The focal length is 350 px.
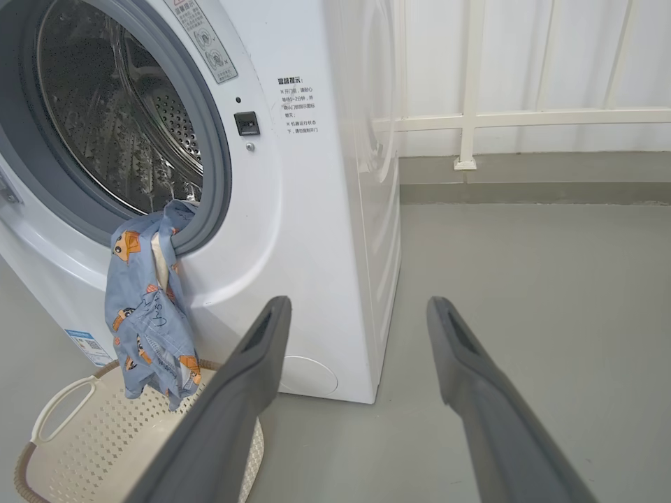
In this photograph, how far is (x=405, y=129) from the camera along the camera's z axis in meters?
1.039

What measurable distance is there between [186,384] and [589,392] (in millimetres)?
581

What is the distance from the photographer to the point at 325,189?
321mm

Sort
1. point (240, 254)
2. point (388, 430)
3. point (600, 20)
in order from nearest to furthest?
point (240, 254) → point (388, 430) → point (600, 20)

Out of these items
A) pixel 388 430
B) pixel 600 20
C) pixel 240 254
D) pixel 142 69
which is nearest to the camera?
pixel 240 254

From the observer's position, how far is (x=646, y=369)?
0.513 metres

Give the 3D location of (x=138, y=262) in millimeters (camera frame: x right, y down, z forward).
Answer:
(-251, 14, 439)

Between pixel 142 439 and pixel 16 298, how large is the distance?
75.0cm

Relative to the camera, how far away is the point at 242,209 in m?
0.383

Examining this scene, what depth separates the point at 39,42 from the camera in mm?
402

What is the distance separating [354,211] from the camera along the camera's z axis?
1.132ft

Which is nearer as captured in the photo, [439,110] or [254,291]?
[254,291]

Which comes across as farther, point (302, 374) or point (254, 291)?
point (302, 374)

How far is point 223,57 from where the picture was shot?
291 mm

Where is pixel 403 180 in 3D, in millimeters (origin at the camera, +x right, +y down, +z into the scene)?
(214, -223, 1069)

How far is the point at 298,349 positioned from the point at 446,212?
73.0cm

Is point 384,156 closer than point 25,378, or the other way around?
point 384,156

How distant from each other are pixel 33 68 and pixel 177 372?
1.362 feet

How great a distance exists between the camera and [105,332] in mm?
581

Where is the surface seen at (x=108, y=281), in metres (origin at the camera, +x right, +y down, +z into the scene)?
(-0.298, 0.040, 0.454)

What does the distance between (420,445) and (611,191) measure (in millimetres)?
910

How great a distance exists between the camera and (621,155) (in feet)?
3.379

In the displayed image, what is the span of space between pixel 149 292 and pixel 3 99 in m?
0.279
